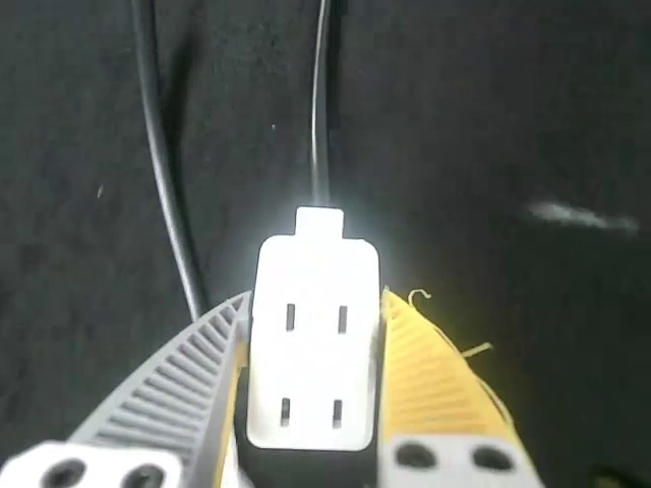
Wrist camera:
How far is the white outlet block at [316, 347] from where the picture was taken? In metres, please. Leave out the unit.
0.119

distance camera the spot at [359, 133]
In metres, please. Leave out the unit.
0.139

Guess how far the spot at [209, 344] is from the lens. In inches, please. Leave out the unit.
4.1

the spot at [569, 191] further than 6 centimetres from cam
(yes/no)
yes

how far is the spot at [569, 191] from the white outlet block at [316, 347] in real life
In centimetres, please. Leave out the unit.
9.0

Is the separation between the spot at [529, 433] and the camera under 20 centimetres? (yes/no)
yes

